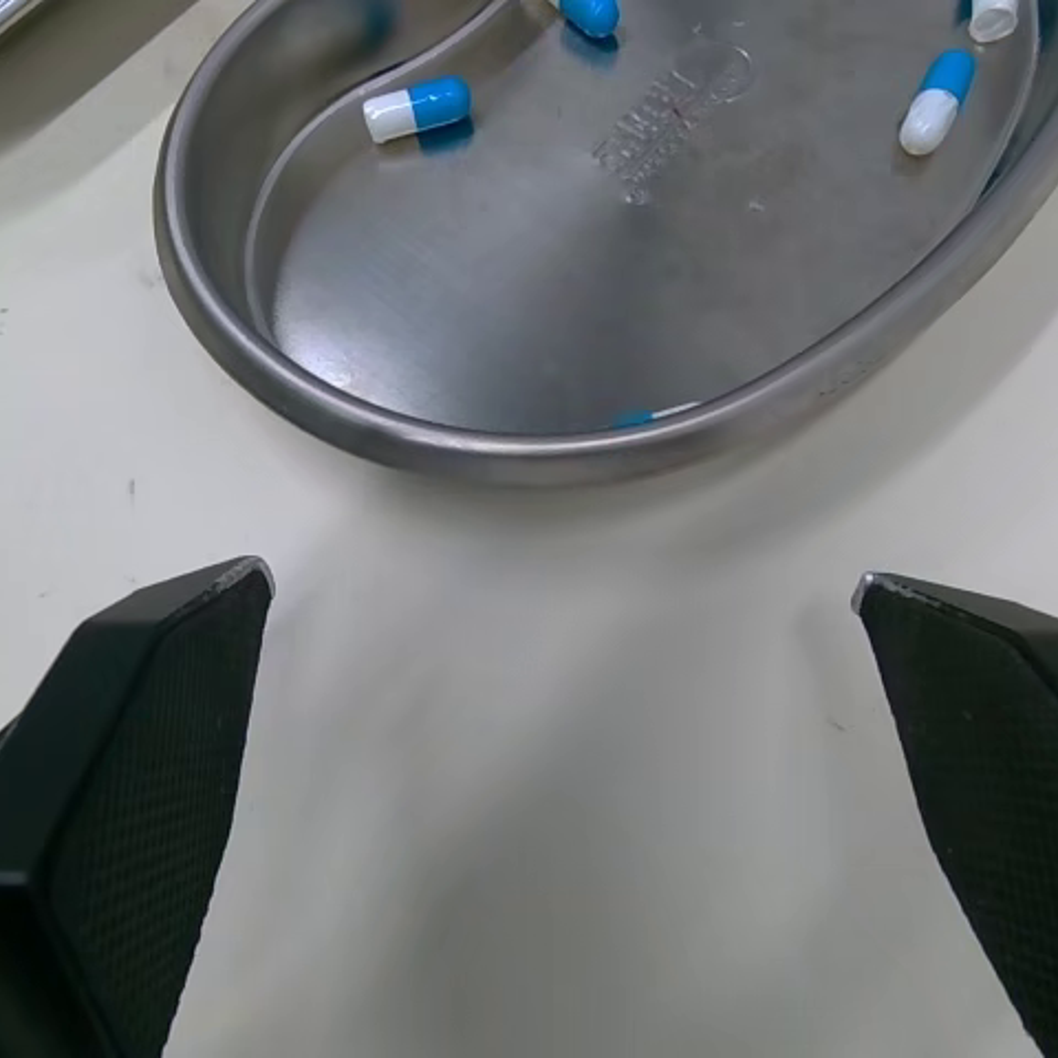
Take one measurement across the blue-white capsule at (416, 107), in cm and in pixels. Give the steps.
True size ≈ 1.9 cm
Edge pixels: (366, 122), (470, 93)
Size in pixels = √((470 - 366)² + (122 - 93)²) = 108 px
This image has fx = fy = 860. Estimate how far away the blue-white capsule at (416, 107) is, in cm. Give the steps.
Depth = focal length × true size / size in pixels = 860 × 1.9 / 108 = 15.1 cm
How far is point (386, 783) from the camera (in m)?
0.121
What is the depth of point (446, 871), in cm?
11.7
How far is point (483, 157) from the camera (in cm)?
15.3
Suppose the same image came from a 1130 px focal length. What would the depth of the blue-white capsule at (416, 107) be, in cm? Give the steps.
Depth = focal length × true size / size in pixels = 1130 × 1.9 / 108 = 19.9 cm
